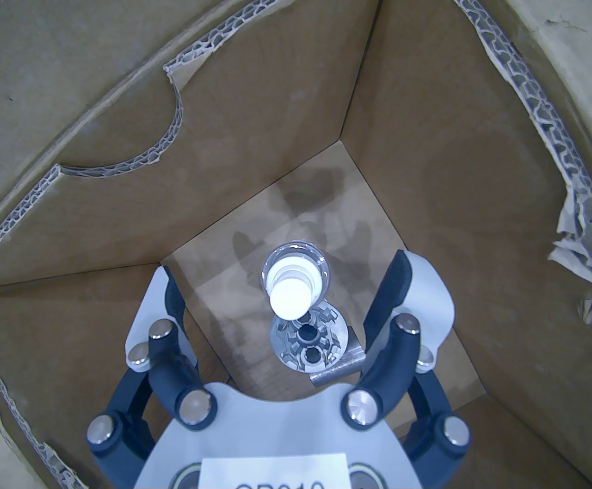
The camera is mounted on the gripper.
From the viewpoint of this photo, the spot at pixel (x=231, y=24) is 6.4cm away.
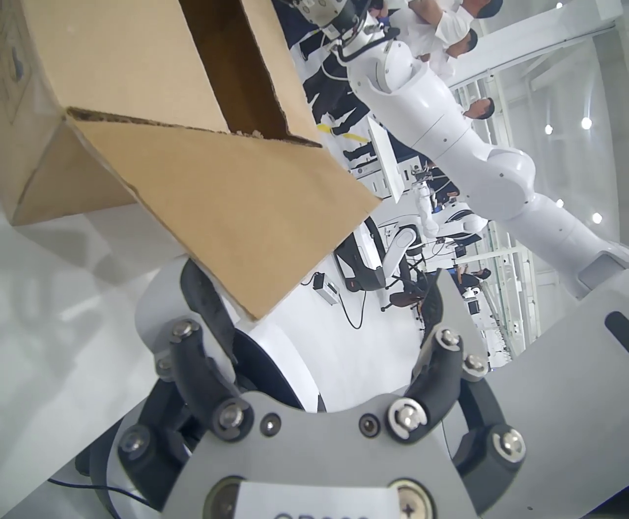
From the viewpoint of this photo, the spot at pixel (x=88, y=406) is 18.7cm away.
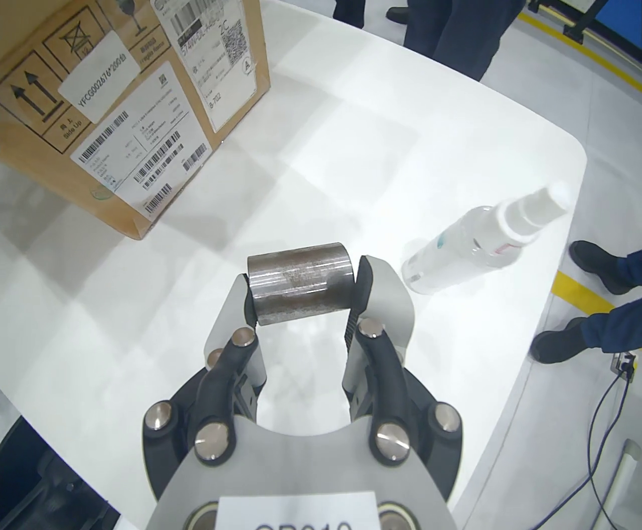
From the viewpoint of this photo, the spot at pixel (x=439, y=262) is 16.4cm away.
